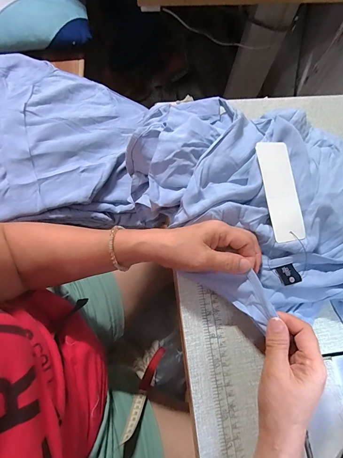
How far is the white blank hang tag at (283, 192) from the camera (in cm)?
32.5
